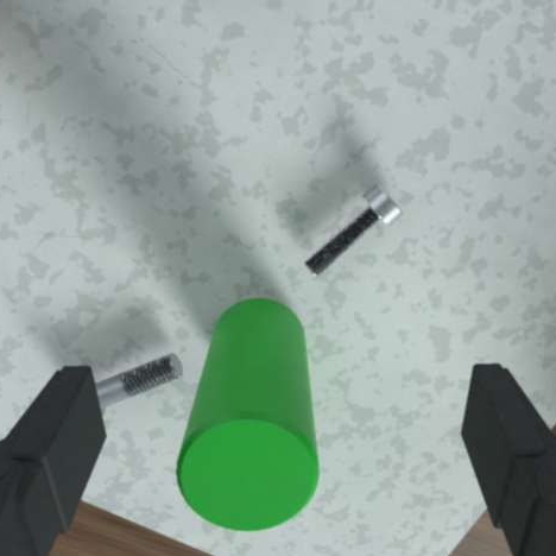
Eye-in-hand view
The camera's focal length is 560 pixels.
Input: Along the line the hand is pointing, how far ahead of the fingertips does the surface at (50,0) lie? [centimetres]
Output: 6.2 centimetres.
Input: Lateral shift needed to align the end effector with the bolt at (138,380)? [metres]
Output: Left by 0.043 metres.
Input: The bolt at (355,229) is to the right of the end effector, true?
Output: Yes.
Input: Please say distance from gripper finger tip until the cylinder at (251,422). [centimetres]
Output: 1.7 centimetres.
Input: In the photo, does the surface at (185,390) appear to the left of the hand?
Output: Yes.
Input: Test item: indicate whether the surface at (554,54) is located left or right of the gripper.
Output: Right.
